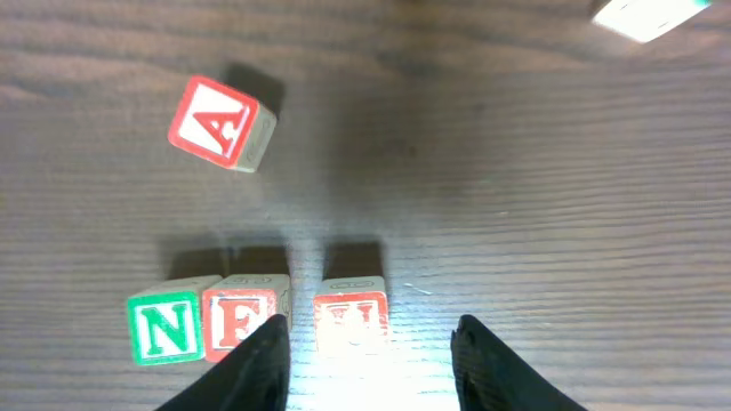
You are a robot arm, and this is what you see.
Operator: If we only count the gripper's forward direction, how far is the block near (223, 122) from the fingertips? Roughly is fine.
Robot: 3 inches or so.
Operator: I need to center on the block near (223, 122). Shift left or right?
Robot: Left, no doubt.
